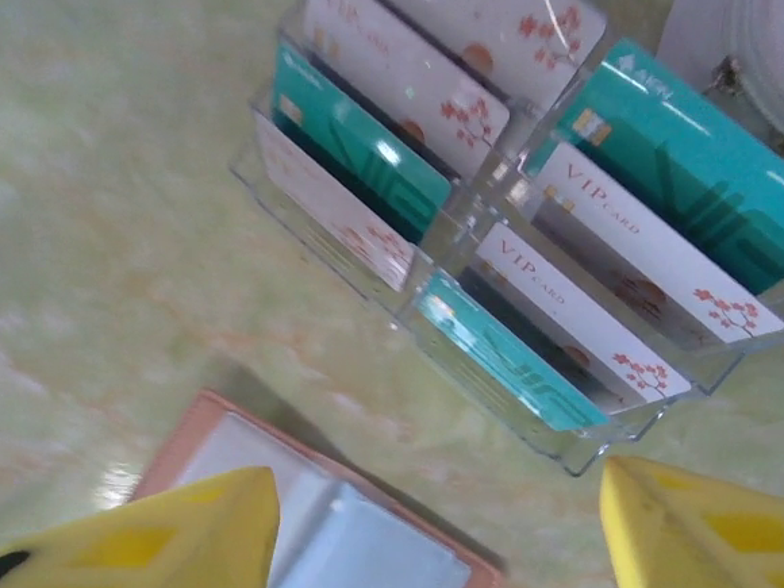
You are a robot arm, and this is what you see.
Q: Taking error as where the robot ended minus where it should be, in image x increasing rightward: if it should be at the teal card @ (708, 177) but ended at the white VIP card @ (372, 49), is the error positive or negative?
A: negative
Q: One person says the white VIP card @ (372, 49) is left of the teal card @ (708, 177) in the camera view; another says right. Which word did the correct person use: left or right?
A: left
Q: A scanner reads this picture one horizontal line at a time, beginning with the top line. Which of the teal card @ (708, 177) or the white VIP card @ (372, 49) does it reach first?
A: the white VIP card
